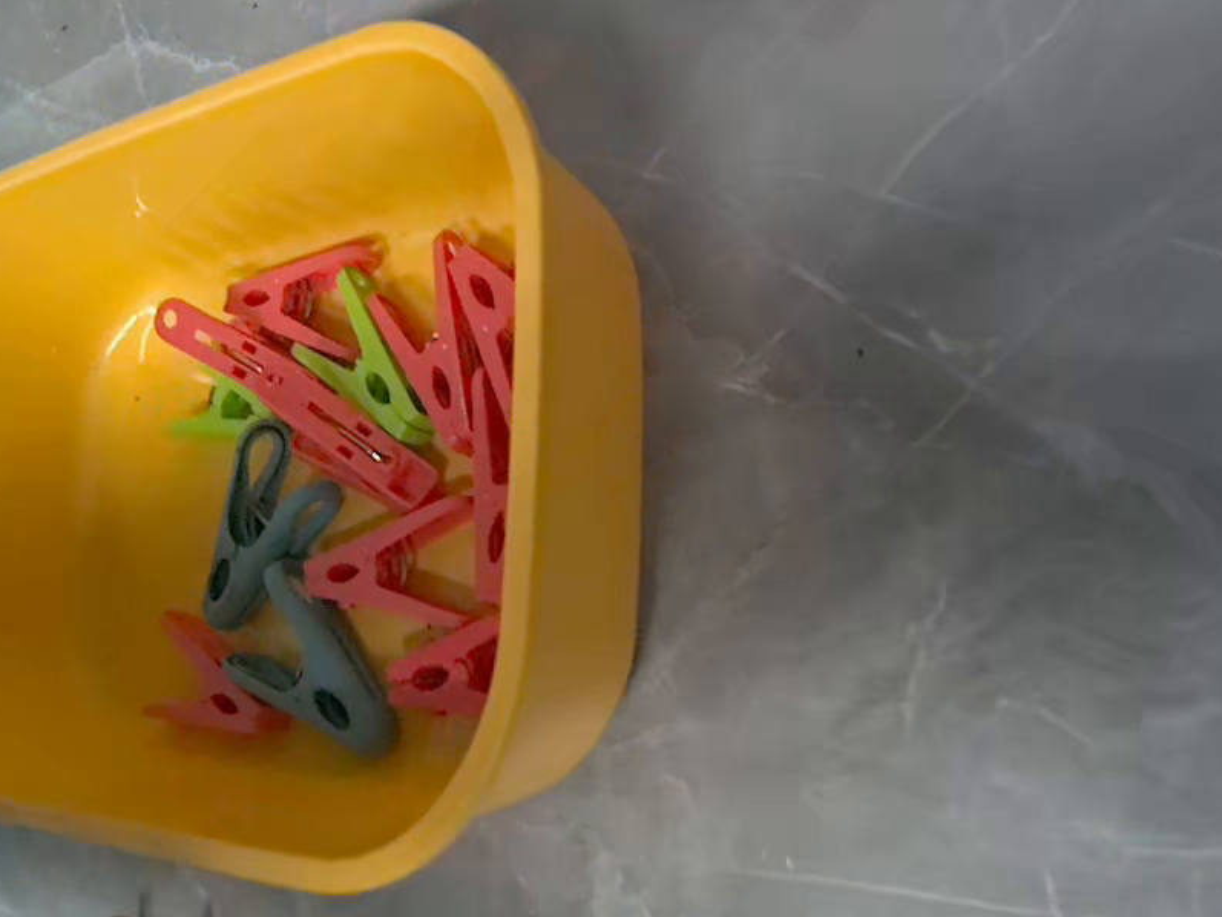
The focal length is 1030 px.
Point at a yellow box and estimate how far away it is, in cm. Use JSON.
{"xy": [39, 502], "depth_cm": 33.5}
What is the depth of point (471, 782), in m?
0.180
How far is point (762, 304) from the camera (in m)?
0.232
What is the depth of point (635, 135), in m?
0.256
